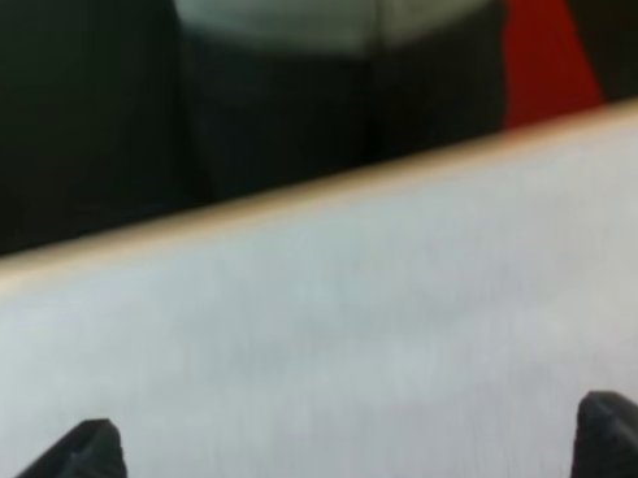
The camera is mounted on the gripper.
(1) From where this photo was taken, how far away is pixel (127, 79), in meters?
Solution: Approx. 0.926 m
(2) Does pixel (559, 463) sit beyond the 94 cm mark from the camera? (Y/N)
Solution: N
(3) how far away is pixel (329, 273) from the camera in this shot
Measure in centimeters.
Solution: Approx. 51.6 cm
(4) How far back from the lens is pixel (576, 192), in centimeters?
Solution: Approx. 51.4 cm
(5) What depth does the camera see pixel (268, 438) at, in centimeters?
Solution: Approx. 45.6 cm
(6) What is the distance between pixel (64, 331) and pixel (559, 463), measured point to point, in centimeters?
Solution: Approx. 31.9 cm
